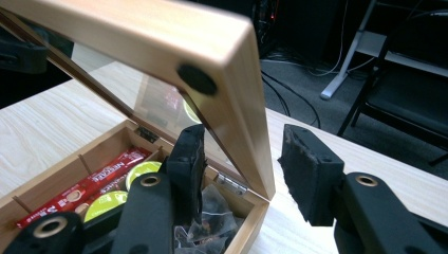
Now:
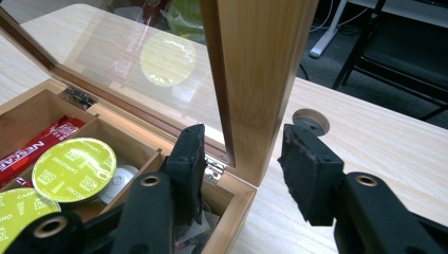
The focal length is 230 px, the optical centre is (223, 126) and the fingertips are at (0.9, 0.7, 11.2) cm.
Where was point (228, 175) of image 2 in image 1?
[250, 192]
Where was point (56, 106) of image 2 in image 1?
[128, 139]
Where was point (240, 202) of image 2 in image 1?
[258, 210]
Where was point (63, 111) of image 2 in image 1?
[132, 142]
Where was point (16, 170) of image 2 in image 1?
[108, 180]
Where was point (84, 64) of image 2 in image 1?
[147, 109]
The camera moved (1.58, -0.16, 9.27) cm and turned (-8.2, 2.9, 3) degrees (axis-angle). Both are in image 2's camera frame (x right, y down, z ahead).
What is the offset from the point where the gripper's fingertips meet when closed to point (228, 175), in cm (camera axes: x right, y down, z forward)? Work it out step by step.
In image 1: (250, 192)
Lens distortion: small
Without the rotation = (250, 192) rotated by (8.2, -2.9, -3) degrees = (240, 156)
Parallax in y = 156 - 175 = -19 px
Pixels from centre = 156 - 126 = 30 px
Depth = (focal length * move down - pixels from centre * move ahead) / parallax = (230 * (-0.16) - 30 * 9.27) / (-19) = (-36.8 - 278.1) / (-19) = -314.9 / (-19) = 16.6 cm
Right of the camera = (x - centre x) * depth / focal length = (228 - 223) * 16.6 / 230 = 0.4 cm
Down from the camera = (y - centre y) * depth / focal length = (175 - 126) * 16.6 / 230 = 3.5 cm
From the fingertips = (right, down, depth) - fingertips = (0.4, 3.5, 16.6) - (0.9, 0.7, 11.2) = (-0.5, 2.8, 5.4) cm
Would the fingertips close on that exact spot? no
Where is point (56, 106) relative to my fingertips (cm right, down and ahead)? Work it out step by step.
In image 1: (128, 139)
Lens distortion: small
Without the rotation = (128, 139) rotated by (8.2, -2.9, -3) degrees = (114, 111)
Parallax in x = 114 - 56 = 58 px
Pixels from centre = 114 - 223 = -109 px
Depth = (focal length * move right - pixels from centre * move ahead) / parallax = (230 * 1.58 - (-109) * 9.27) / 58 = (363.4 - (-1010.43)) / 58 = 1373.83 / 58 = 23.7 cm
Right of the camera ≈ -17.4 cm
Down from the camera ≈ -2.1 cm
From the fingertips = (right, down, depth) - fingertips = (-17.4, -2.1, 23.7) - (0.9, 0.7, 11.2) = (-18.3, -2.8, 12.5) cm
Would the fingertips close on that exact spot? no
